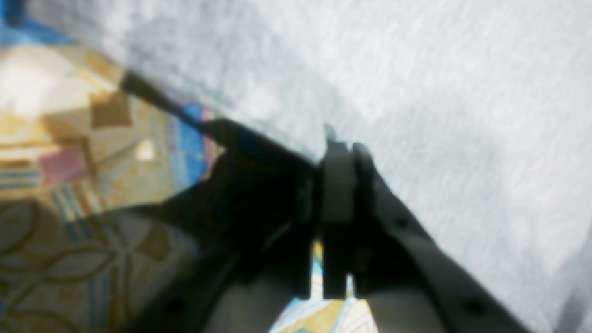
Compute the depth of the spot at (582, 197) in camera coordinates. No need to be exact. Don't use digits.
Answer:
twenty-five centimetres
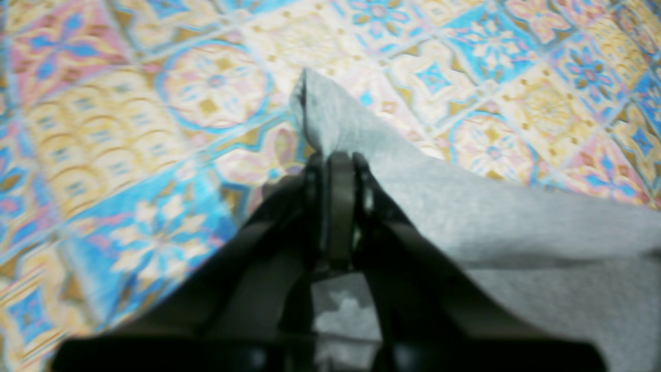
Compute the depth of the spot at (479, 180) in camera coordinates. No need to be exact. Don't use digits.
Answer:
twenty-two centimetres
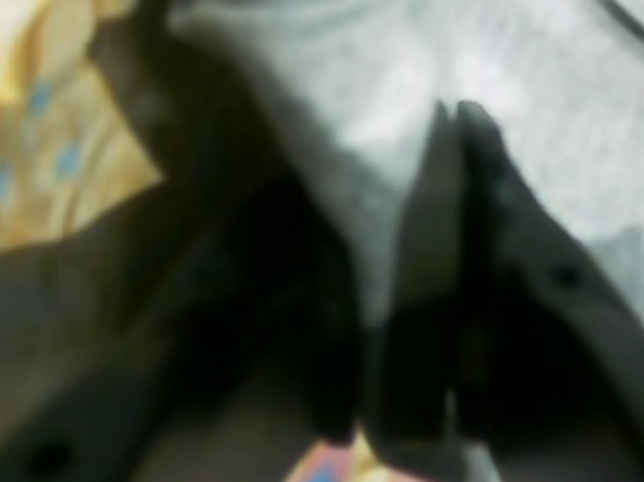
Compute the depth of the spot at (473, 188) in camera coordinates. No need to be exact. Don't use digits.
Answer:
ten centimetres
